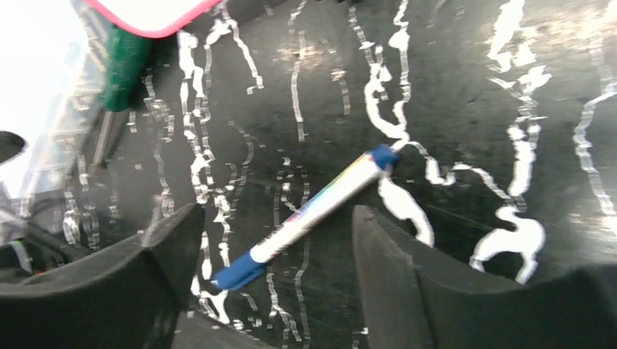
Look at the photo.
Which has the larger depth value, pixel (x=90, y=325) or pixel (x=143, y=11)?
pixel (x=143, y=11)

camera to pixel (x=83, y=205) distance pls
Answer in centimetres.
34.9 cm

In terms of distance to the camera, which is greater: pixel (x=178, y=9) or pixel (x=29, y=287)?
pixel (x=178, y=9)

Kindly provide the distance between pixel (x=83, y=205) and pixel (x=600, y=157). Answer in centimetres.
38.8 cm

